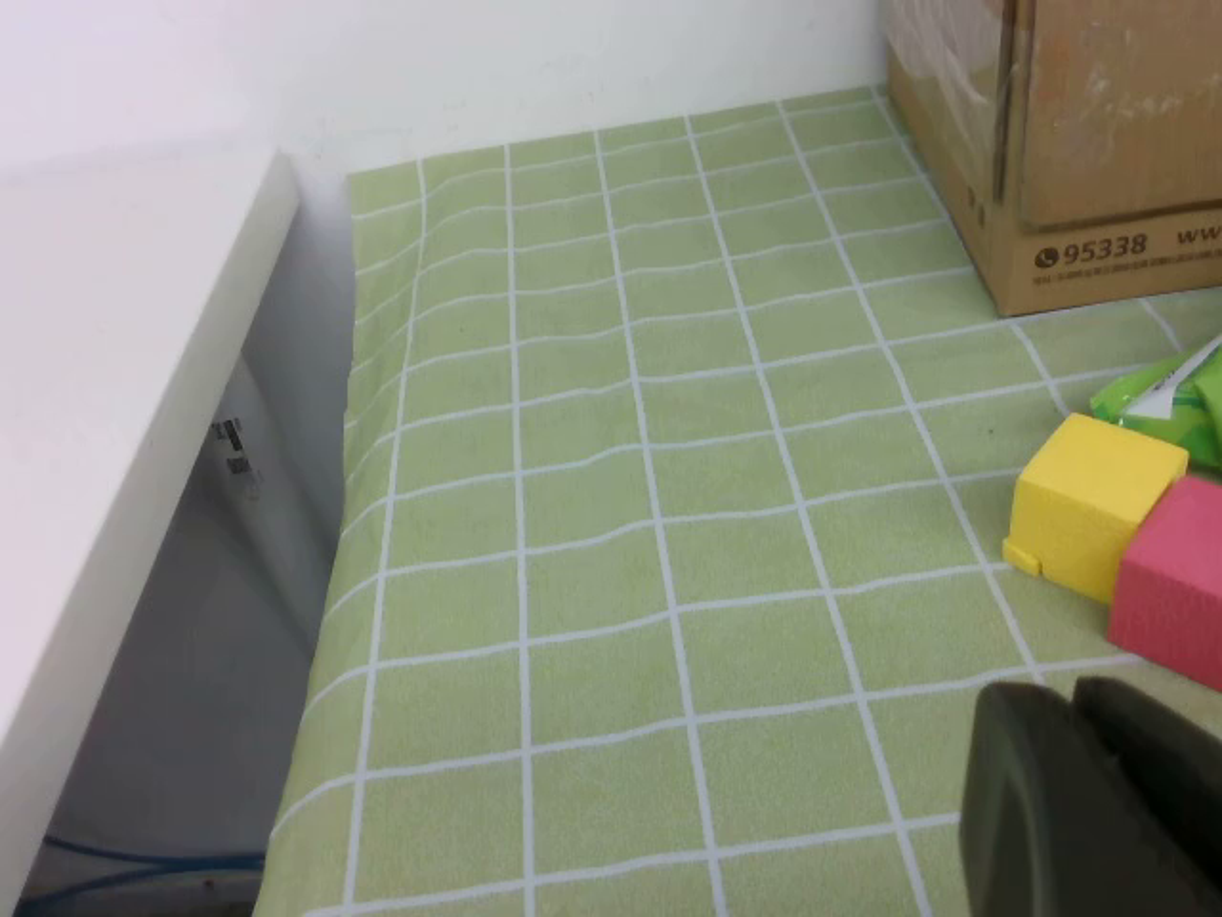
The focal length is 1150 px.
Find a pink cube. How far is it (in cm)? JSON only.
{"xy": [1175, 583], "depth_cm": 30.7}
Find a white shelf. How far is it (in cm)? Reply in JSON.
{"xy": [115, 383], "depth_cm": 48.0}
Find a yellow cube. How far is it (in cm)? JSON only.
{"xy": [1089, 501], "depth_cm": 33.1}
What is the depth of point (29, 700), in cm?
35.3
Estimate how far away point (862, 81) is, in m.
0.641
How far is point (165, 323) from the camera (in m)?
0.512
